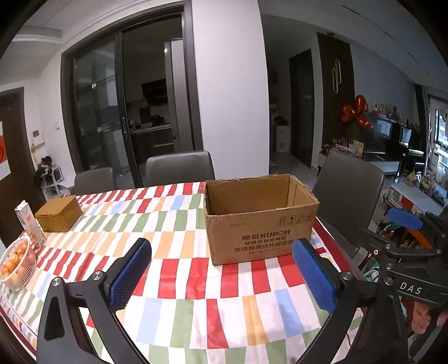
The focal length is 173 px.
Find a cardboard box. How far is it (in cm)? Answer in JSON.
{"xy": [260, 220], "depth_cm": 30.5}
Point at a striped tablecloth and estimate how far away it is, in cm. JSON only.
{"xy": [179, 280], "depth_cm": 33.4}
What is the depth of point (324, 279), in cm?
6.7
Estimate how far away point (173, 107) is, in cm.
149.5
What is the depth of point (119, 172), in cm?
163.2
